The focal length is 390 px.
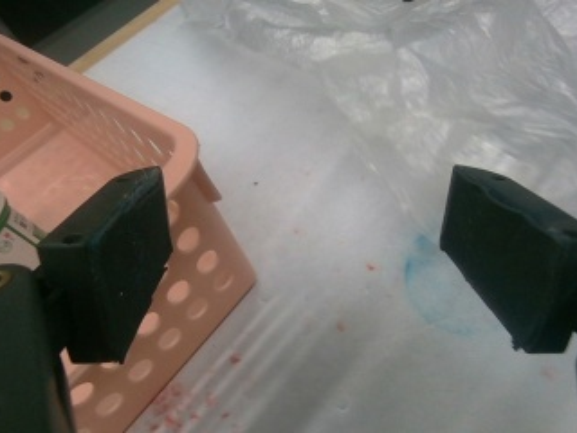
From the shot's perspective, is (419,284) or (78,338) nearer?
(78,338)

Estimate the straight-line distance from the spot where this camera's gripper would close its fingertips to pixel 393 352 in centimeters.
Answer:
7.4

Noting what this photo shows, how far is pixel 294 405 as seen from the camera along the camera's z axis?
0.14 meters

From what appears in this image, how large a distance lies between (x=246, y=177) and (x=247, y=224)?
3.4 cm

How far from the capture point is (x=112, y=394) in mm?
138

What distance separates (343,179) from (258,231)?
0.167 ft

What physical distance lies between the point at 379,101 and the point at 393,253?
0.336 ft

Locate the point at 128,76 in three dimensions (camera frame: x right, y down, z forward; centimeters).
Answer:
(-14.2, -12.5, 34.7)

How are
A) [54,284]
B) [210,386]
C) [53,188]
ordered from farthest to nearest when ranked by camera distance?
[53,188], [210,386], [54,284]

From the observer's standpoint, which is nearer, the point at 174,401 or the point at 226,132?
the point at 174,401

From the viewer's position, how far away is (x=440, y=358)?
0.14 m

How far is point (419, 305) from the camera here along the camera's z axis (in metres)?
0.15

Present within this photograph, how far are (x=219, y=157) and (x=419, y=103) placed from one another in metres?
0.12

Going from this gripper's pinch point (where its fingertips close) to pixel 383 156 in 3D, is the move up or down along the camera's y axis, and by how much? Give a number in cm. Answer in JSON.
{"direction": "up", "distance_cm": 2.7}

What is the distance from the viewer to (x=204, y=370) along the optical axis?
6.33 inches

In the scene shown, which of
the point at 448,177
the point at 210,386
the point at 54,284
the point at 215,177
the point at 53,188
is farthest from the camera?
the point at 53,188

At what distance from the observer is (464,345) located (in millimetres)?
139

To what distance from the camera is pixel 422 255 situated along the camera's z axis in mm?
164

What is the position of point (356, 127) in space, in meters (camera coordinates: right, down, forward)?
(0.038, -0.050, 0.221)

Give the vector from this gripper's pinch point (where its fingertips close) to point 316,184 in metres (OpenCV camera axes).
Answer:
(0.010, -0.012, 0.096)

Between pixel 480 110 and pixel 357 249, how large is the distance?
0.10m

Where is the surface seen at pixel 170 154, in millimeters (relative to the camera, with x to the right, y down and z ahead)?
(-40, -21, 134)

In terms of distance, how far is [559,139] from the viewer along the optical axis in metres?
0.18

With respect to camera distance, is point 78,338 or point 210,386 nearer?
point 78,338

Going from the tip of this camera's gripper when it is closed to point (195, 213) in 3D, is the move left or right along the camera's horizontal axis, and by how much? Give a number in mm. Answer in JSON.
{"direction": "left", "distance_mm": 35}

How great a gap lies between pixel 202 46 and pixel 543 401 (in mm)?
337

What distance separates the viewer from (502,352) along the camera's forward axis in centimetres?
13.4
